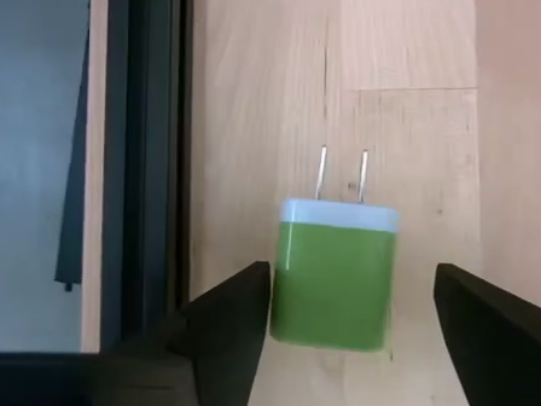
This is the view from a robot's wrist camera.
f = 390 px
The actual distance between the small green plastic plug-in charger at column 333, row 276 and the point at column 525, row 68 is close to 10.0 cm.
The small green plastic plug-in charger at column 333, row 276 appears at a camera distance of 10.0 cm.
In the real scene, the point at column 432, row 242 and the point at column 480, row 70 are separated by 6.1 cm, point to point.
The estimated depth of the point at column 199, row 282 from the camera is 13.3 cm.
